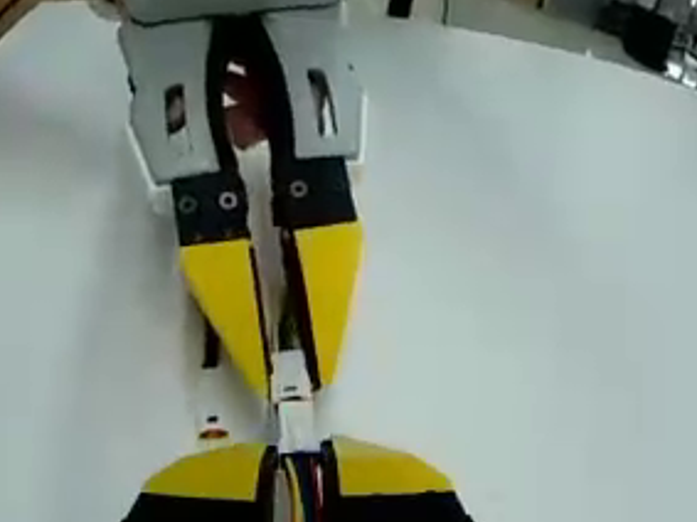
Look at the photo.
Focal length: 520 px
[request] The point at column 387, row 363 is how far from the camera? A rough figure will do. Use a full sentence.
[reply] In this image, the depth of the point at column 387, row 363 is roughly 20 cm.
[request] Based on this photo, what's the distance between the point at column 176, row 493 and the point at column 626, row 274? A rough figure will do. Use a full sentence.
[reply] The distance of the point at column 176, row 493 from the point at column 626, row 274 is about 27 cm.
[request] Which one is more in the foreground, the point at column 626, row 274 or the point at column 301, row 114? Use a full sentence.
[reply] Of the two, the point at column 626, row 274 and the point at column 301, row 114, the one nearest the camera is the point at column 301, row 114.
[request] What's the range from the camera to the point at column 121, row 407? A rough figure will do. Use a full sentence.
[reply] The point at column 121, row 407 sits 16 cm from the camera.
